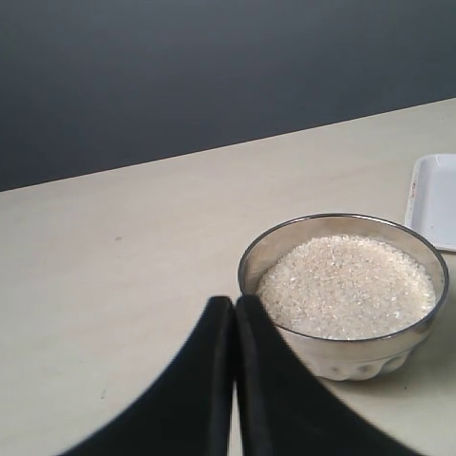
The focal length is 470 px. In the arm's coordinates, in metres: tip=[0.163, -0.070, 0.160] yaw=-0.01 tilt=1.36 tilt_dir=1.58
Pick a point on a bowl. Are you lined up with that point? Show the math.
Bowl: at (344, 286)
Spot straight below the gripper: below the image
Offset right in the image ≈ 0.075 m
Offset up in the image ≈ 0.194 m
Image right, in the arm's axes = (cos(yaw), sin(yaw)) = (cos(-0.01), sin(-0.01)) = (1.000, -0.010)
Image up, in the arm's axes = (-sin(yaw), cos(yaw)) = (0.010, 1.000)
Move = offset right × image right + offset up × image up = 0.075 × (1.000, -0.010) + 0.194 × (0.010, 1.000) = (0.077, 0.193) m
Target = tip + move = (0.163, -0.070) + (0.077, 0.193) = (0.240, 0.123) m
Distance to move = √(0.077² + 0.193²) = 0.208 m
Lined up (within 0.02 m)? 0.208 ≥ 0.02, so no
